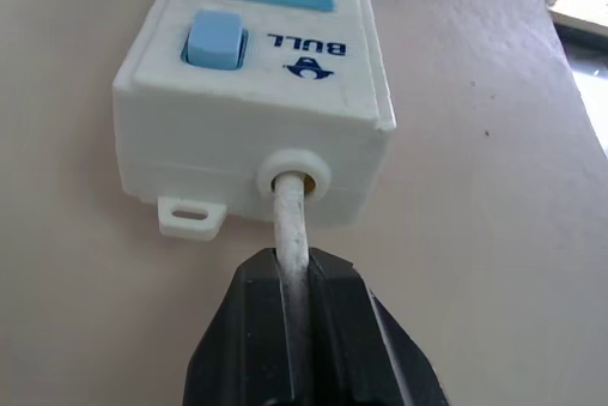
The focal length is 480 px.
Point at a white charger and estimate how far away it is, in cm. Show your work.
Pixel: (250, 79)
Opposite edges: (114, 94), (386, 84)
Span in pixels = √((386 - 114)² + (94 - 84)²) = 272 px
Physical span ≈ 6.4 cm
Distance from the camera = focal length × physical span / span in pixels = 480 × 6.4 / 272 = 11.3 cm
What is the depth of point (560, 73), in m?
0.226
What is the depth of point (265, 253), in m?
0.098
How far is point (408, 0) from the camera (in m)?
0.242
